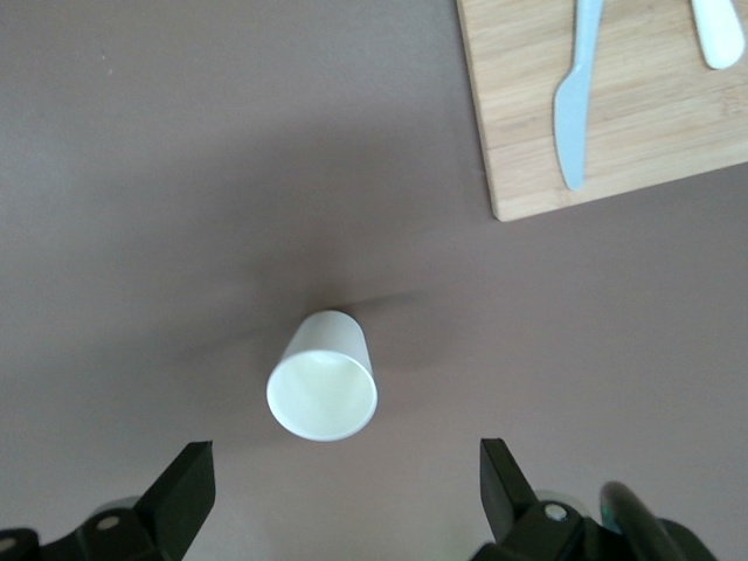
You point straight at the wooden cutting board @ [669, 116] after moving 21.5 centimeters right and 15.7 centimeters up.
Relative to my fingers, the cup @ [320, 385] is on my left.
The along-axis distance from the fingertips to the wooden cutting board @ [669, 116] works out to 16.3 centimeters.
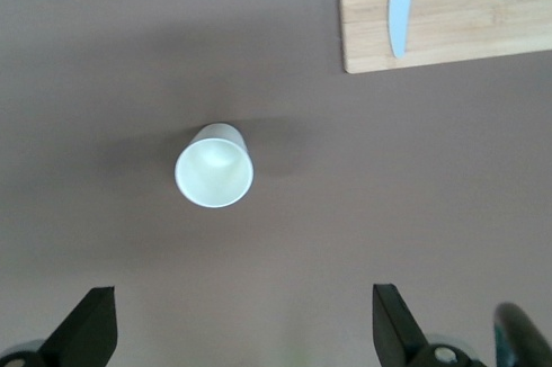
Relative to my fingers, the cup @ [214, 168] is on my left.
The along-axis distance from the fingertips to the cup @ [214, 168] works out to 34.6 centimeters.
